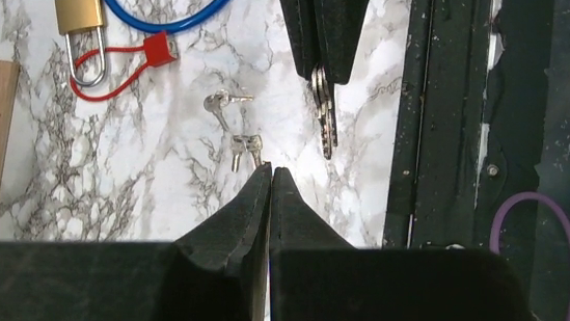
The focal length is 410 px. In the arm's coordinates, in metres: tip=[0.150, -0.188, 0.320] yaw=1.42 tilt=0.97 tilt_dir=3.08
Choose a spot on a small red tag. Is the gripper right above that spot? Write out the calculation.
Small red tag: pixel (160, 48)
Where the gripper would land: (323, 168)
Gap right in the picture ≈ -0.181 m
Gap up in the picture ≈ 0.135 m
Picture right, in the arm's axes = (cos(yaw), sin(yaw)) = (cos(1.42), sin(1.42)) = (0.150, 0.989)
Picture up, in the arm's axes = (-sin(yaw), cos(yaw)) = (-0.989, 0.150)
Move = gap right × picture right + gap up × picture up = -0.181 × (0.150, 0.989) + 0.135 × (-0.989, 0.150) = (-0.161, -0.159) m
New position = tip + move = (0.150, -0.188) + (-0.161, -0.159) = (-0.011, -0.347) m
Length of the move = √((-0.161)² + (-0.159)²) = 0.226 m
Lined up (within 0.02 m)? 0.226 ≥ 0.02, so no
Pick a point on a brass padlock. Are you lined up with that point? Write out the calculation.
Brass padlock: pixel (80, 11)
Where the gripper would land: (323, 168)
Gap right in the picture ≈ -0.283 m
Gap up in the picture ≈ 0.184 m
Picture right, in the arm's axes = (cos(yaw), sin(yaw)) = (cos(1.42), sin(1.42)) = (0.150, 0.989)
Picture up, in the arm's axes = (-sin(yaw), cos(yaw)) = (-0.989, 0.150)
Move = gap right × picture right + gap up × picture up = -0.283 × (0.150, 0.989) + 0.184 × (-0.989, 0.150) = (-0.224, -0.252) m
New position = tip + move = (0.150, -0.188) + (-0.224, -0.252) = (-0.074, -0.440) m
Length of the move = √((-0.224)² + (-0.252)²) = 0.337 m
Lined up (within 0.02 m)? 0.337 ≥ 0.02, so no
